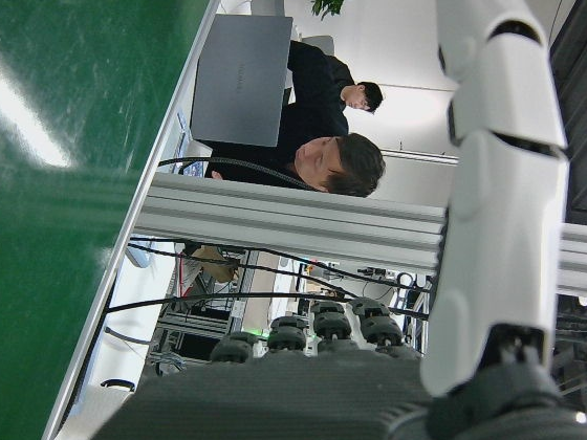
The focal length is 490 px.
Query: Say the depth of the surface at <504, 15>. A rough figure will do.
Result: 0.10 metres.
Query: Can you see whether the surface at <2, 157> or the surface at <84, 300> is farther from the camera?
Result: The surface at <84, 300>.
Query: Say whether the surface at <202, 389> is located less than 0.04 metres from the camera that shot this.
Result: No.
